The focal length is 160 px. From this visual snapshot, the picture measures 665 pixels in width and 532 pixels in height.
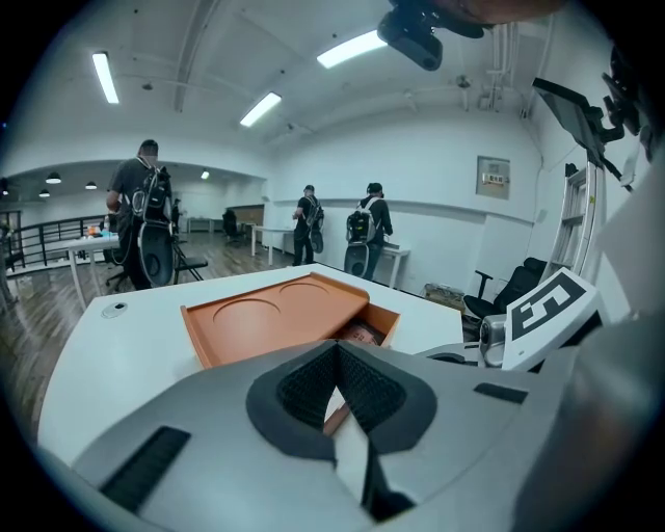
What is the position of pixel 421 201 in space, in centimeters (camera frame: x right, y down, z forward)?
(123.4, -90.8, 200.5)

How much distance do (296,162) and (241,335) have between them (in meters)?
4.184

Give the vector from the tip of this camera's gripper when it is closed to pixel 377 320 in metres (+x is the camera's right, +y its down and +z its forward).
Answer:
(0.061, 0.038, 0.132)

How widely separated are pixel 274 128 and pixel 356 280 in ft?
13.835

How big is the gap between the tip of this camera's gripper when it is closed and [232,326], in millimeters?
130

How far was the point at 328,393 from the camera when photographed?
8.5 centimetres

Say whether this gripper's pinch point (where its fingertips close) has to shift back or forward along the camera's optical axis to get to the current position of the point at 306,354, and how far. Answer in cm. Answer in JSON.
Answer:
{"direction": "back", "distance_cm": 2.8}

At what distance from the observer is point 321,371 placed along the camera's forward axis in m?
0.081

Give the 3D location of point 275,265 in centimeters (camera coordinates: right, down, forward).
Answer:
(-120.3, 2.6, 307.0)

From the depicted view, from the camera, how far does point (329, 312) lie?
0.705 ft

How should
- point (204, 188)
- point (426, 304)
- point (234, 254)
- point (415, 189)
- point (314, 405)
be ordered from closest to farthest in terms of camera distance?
1. point (314, 405)
2. point (426, 304)
3. point (415, 189)
4. point (234, 254)
5. point (204, 188)

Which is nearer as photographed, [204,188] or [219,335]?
[219,335]

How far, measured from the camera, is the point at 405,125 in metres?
1.861

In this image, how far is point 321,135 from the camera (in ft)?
9.284

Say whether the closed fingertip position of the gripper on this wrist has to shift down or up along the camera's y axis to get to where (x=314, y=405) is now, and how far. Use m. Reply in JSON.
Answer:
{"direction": "down", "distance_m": 0.025}

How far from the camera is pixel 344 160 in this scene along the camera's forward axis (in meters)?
2.629

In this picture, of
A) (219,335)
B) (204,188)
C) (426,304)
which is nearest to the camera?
(219,335)

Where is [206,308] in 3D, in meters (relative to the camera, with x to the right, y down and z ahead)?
(-0.167, 0.057, 0.166)

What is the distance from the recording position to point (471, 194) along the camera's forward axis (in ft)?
5.195

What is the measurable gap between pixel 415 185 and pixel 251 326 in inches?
100.53

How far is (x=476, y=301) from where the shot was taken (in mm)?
1314

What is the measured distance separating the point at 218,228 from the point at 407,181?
18.962 ft

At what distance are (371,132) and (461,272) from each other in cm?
268.6

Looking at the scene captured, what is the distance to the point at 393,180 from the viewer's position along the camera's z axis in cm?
218.9

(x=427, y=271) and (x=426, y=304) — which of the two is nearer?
(x=426, y=304)

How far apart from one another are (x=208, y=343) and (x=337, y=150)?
3451 millimetres
